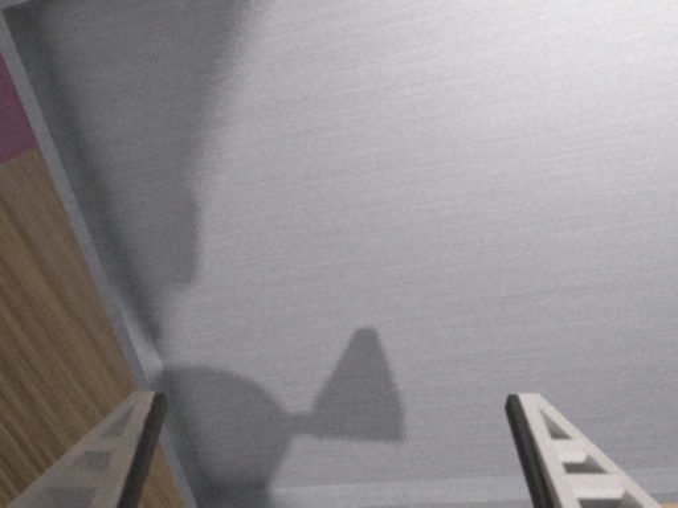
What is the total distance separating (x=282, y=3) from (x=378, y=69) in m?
0.040

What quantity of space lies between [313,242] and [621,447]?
0.538 feet

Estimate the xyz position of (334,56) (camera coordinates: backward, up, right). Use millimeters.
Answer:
(-201, 71, -2)

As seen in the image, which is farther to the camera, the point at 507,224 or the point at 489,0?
the point at 507,224

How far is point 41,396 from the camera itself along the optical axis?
0.289 meters

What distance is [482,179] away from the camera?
0.210m

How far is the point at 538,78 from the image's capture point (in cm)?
19.4

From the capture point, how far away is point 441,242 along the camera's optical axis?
0.730ft

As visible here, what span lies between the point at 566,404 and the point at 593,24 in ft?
0.503

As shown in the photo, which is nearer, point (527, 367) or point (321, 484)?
point (527, 367)

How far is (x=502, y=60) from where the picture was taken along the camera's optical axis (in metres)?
0.194

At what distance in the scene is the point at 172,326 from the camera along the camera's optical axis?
10.09 inches

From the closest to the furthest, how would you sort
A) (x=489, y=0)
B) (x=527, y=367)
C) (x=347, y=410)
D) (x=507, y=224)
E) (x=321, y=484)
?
(x=489, y=0) → (x=507, y=224) → (x=527, y=367) → (x=347, y=410) → (x=321, y=484)

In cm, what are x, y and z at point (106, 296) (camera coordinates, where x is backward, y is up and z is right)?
(-23.7, -1.8, -9.8)

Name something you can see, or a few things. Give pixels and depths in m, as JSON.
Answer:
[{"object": "tray", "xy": [372, 232], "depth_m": 0.225}]

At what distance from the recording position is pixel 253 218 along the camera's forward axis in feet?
0.754

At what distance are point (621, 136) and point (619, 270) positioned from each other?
2.05 inches

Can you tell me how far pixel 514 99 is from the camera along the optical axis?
0.198 m
